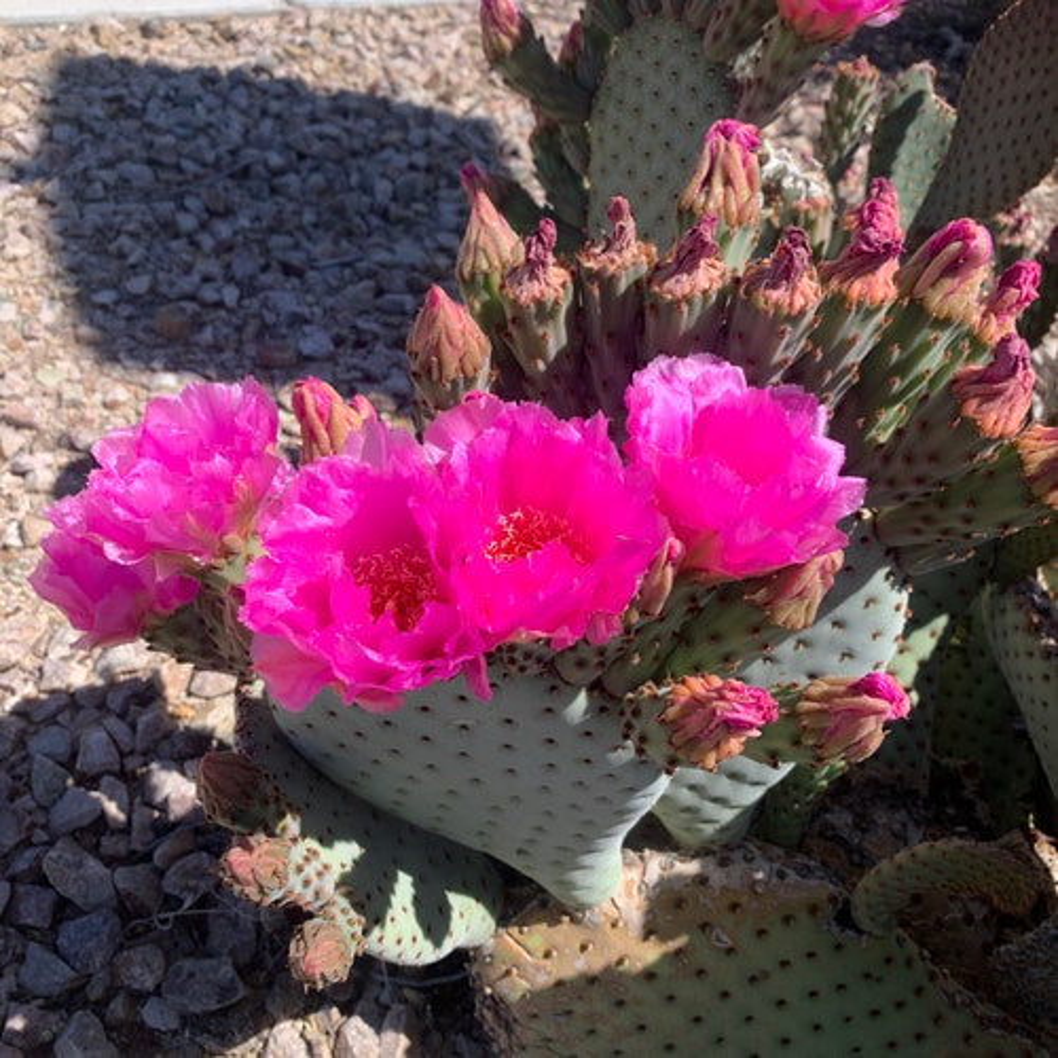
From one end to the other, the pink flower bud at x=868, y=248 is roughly 3.5 cm.
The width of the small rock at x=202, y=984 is 1.9 cm.
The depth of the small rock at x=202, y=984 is 73.6 cm.
